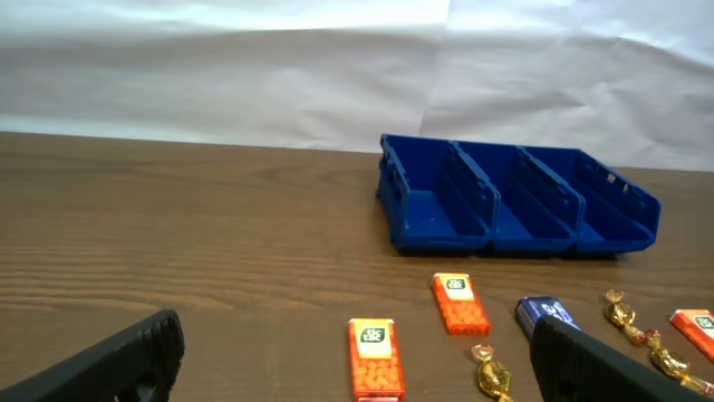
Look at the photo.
The gold foil-wrapped candy at column 494, row 374 or the orange rectangular plastic mint box at column 693, row 322 — which is the hand nearer to? Format: JSON
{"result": "gold foil-wrapped candy"}
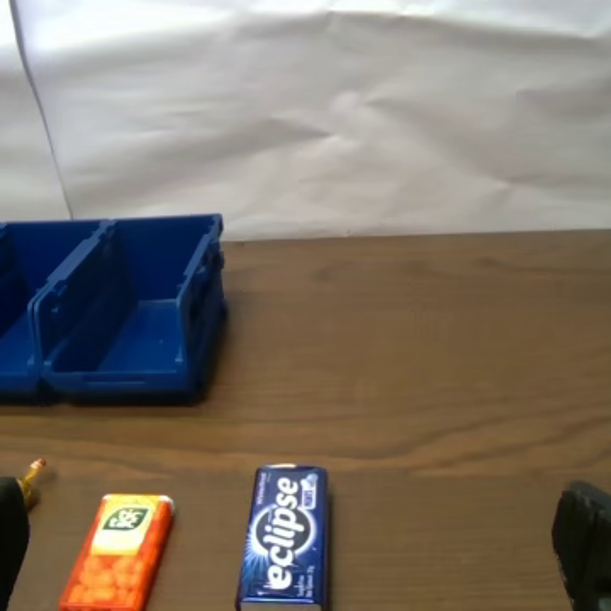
The orange box at column 112, row 577 or the blue pack at column 285, row 562 — which is the hand nearer to? Format: JSON
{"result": "blue pack"}
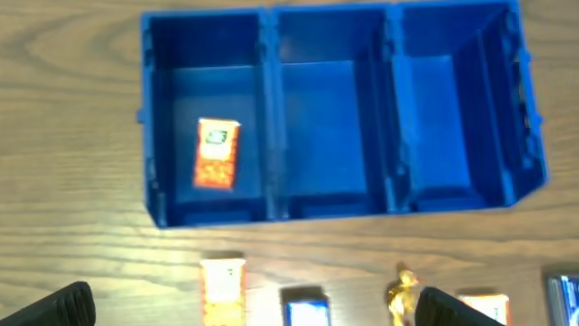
The blue tray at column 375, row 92 or the orange box at column 215, row 170 — which is the hand nearer to? Format: JSON
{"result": "orange box"}
